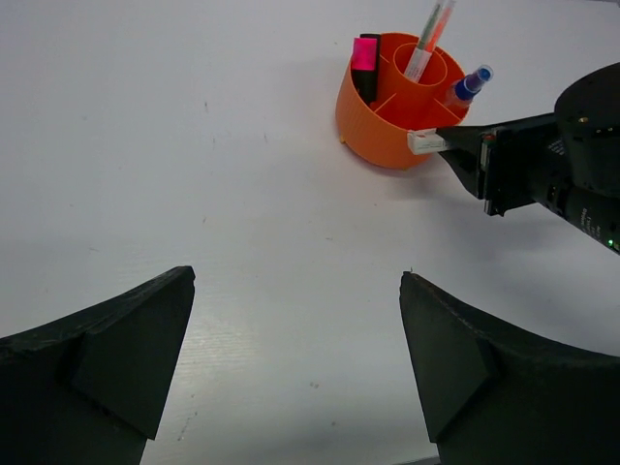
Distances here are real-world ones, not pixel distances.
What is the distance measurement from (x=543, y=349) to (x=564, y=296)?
48.2 cm

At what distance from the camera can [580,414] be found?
2.14 inches

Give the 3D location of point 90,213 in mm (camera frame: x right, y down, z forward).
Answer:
(-234, -24, 403)

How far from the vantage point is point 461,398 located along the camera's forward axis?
0.088m

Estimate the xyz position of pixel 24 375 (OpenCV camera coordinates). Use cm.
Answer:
(-4.7, 2.3, 6.3)

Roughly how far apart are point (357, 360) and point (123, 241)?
0.276 m

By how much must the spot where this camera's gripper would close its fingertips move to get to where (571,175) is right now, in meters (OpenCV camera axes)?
(0.190, -0.059, 0.116)

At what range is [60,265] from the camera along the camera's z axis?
378mm

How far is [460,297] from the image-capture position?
0.443 meters

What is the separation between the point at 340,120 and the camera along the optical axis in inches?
18.15

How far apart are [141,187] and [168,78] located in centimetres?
15.8

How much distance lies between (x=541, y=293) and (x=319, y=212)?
0.955ft

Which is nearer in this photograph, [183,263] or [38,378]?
[38,378]

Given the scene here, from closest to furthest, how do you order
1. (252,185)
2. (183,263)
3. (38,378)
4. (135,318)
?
(38,378)
(135,318)
(183,263)
(252,185)

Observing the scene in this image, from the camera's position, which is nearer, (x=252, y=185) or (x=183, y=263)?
(x=183, y=263)

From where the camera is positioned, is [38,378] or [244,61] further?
[244,61]

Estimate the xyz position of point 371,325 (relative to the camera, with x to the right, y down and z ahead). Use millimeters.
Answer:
(67, 97, 412)

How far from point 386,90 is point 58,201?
1.230 ft

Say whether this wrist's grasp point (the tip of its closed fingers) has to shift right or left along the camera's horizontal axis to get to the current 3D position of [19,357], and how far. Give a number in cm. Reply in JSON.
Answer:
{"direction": "left", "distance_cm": 4.2}

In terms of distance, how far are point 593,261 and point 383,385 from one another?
338 millimetres

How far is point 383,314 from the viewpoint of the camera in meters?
0.419

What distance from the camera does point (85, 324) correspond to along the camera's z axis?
3.48 inches

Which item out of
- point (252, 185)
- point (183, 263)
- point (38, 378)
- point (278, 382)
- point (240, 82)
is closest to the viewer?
point (38, 378)

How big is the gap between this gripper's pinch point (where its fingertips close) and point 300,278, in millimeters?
270

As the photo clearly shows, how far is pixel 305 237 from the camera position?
43.7 cm

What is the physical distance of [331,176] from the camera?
1.549ft

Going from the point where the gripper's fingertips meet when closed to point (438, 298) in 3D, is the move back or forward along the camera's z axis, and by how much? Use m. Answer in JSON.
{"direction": "back", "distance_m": 0.040}
